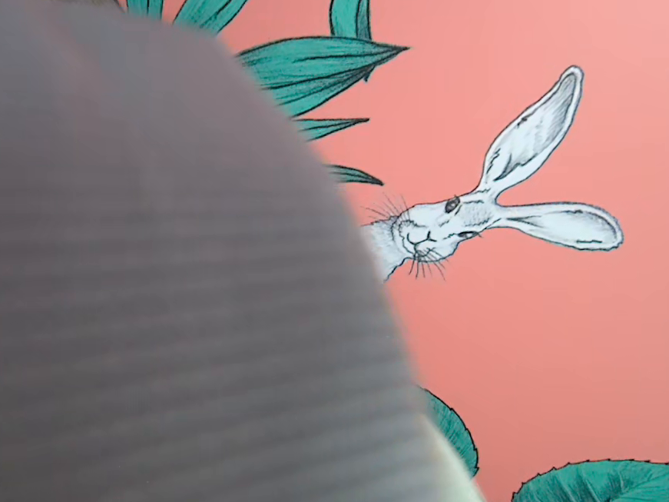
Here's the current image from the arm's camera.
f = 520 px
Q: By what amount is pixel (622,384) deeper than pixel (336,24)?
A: The difference in camera distance, pixel (622,384) minus pixel (336,24), is 15.5 cm.
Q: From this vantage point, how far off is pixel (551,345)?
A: Pixel (551,345) is at a depth of 60.3 cm.
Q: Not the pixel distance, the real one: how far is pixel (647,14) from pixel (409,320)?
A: Taking depth into account, pixel (647,14) and pixel (409,320) are 32.4 cm apart.
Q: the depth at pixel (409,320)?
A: The distance between the camera and pixel (409,320) comes out to 61.4 cm.
